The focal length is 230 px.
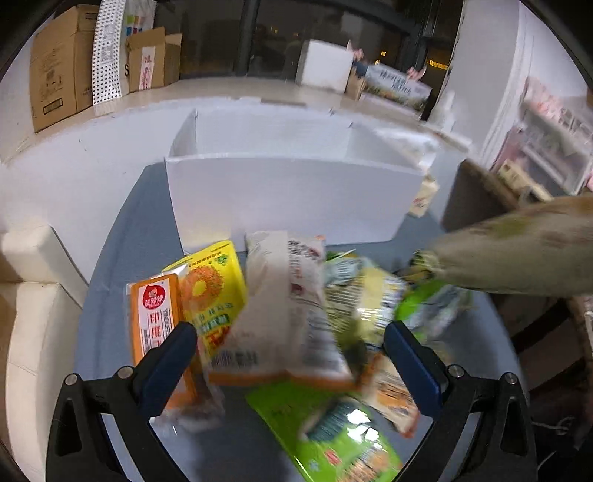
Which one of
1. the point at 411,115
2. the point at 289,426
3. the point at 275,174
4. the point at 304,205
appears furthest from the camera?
the point at 411,115

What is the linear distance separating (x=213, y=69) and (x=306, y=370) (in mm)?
1005

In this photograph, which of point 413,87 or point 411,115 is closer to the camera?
point 413,87

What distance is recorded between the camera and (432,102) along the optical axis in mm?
630

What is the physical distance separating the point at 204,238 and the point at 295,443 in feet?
0.690

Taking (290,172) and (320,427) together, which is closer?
(320,427)

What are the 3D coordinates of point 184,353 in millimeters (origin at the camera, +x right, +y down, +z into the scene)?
(-49, 43, 88)

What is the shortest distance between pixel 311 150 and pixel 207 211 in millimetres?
258

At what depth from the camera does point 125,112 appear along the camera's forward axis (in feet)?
0.914

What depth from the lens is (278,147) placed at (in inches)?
14.39

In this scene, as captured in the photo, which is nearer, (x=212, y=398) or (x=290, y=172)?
(x=212, y=398)

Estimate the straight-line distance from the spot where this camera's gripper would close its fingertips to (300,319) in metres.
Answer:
0.016

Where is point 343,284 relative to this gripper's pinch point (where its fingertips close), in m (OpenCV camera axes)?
(0.039, -0.014, 0.038)

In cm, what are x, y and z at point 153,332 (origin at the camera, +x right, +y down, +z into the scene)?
(-11.9, 6.5, 16.1)

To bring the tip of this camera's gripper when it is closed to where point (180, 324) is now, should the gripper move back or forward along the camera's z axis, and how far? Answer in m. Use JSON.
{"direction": "back", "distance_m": 0.036}

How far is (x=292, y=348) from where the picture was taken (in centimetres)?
11.1

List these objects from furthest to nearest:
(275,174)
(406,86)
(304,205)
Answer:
(406,86), (304,205), (275,174)

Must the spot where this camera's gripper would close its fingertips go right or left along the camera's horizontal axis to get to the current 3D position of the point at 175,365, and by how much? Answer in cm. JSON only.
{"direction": "left", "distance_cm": 4.9}

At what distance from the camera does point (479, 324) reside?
0.242 metres

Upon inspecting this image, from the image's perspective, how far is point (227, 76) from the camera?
664 millimetres

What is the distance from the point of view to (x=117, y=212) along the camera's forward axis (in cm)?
43.1

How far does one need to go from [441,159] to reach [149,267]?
713 millimetres

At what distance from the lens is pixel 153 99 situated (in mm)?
322

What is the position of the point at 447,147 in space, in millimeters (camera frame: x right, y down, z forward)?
(436, -307, 480)

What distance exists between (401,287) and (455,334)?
160mm

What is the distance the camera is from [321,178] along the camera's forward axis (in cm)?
20.7

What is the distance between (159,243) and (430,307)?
0.302 metres
